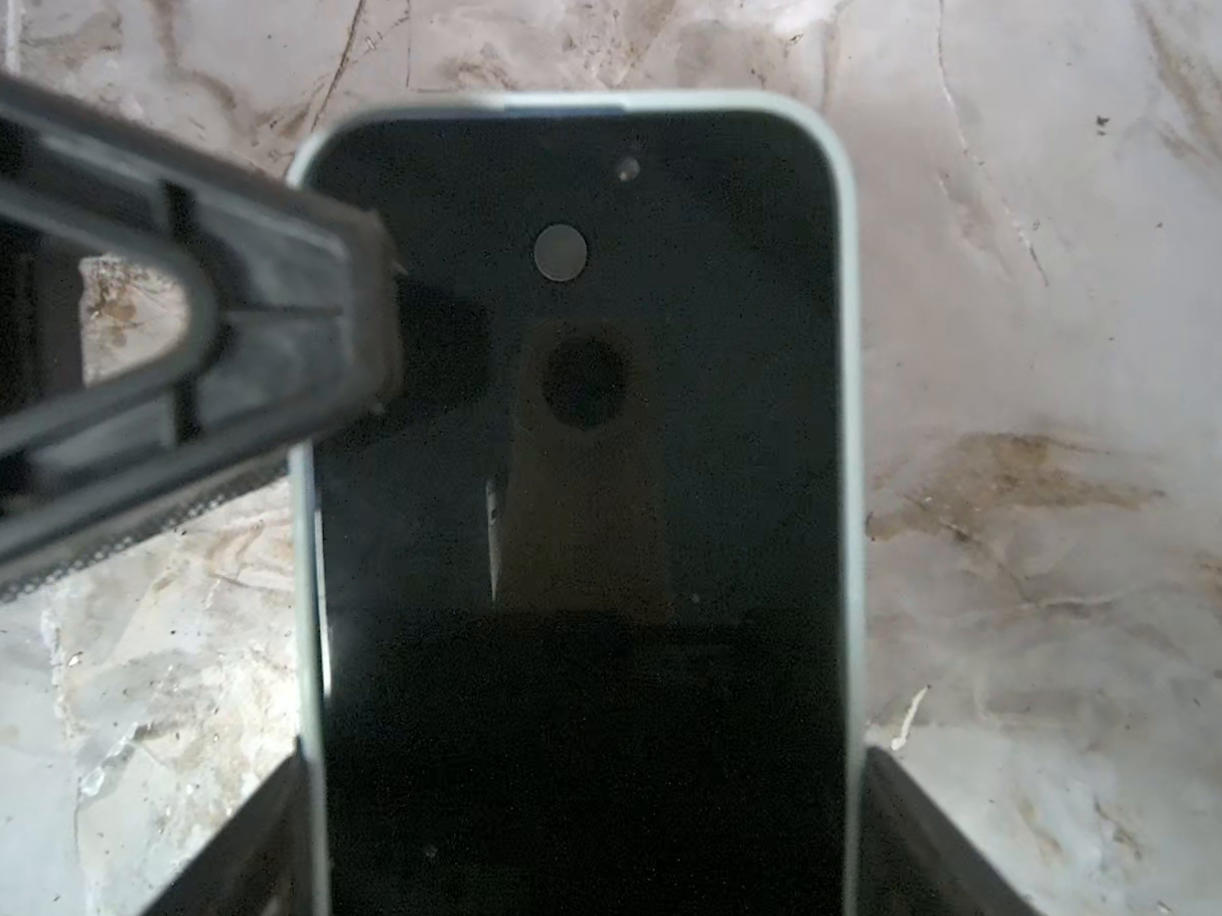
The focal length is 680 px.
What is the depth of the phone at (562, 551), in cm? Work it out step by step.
True size ≈ 7.5 cm
Opposite edges: (300, 556), (861, 547)
Size in the image = √((861 − 300)² + (556 − 547)²) = 561 px
Distance from the camera = focal length × true size ÷ size in the image = 680 × 7.5 ÷ 561 = 9.1 cm
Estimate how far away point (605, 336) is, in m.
0.090
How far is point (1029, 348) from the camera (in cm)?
20.4
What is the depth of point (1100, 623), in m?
0.190
